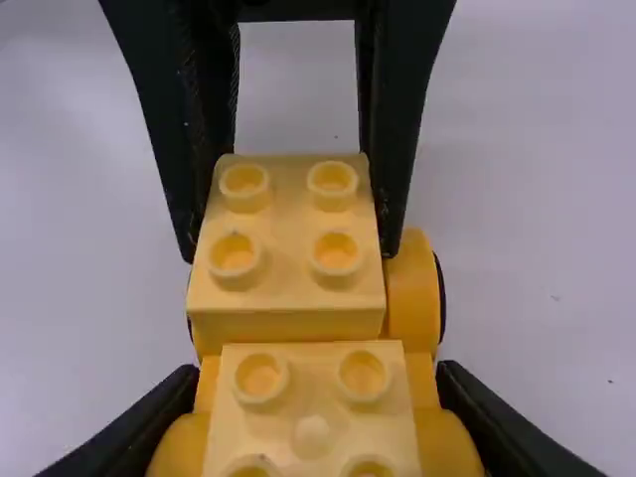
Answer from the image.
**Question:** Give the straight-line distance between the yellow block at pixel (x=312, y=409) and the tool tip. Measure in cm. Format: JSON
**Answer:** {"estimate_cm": 3.6}

